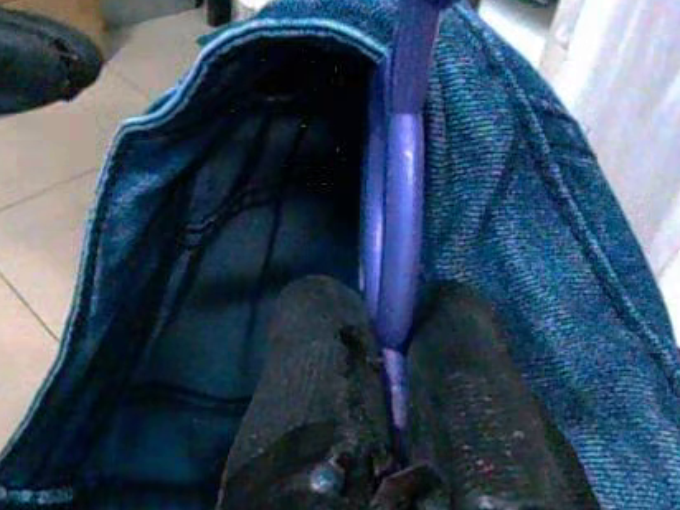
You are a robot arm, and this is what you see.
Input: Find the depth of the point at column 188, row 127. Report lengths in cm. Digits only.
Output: 11.6
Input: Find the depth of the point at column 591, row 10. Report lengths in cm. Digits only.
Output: 54.9
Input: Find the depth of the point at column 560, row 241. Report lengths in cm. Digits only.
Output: 10.6
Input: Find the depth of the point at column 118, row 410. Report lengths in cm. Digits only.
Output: 15.7
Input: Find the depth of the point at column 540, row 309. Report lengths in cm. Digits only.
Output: 10.3
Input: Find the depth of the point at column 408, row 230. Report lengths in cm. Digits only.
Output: 8.9
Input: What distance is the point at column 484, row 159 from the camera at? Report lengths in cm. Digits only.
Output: 10.2
